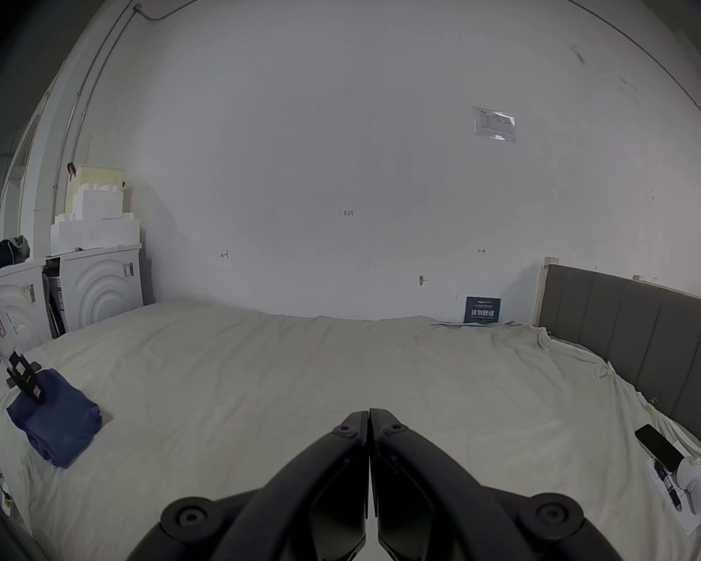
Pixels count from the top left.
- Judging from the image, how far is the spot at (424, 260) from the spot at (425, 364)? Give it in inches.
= 22.2
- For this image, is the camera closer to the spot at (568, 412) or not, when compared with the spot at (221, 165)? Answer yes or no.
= Yes
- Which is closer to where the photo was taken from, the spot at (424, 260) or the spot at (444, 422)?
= spot at (444, 422)
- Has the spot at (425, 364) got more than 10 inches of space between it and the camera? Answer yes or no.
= Yes
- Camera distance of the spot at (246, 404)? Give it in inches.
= 17.9
